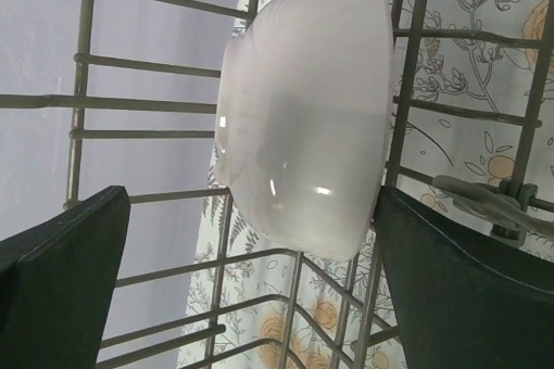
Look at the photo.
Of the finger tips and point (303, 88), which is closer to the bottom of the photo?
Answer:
the finger tips
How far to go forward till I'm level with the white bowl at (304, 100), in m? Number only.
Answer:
0.016
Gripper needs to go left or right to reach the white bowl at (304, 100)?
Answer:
right
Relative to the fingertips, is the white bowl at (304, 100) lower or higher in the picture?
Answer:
higher
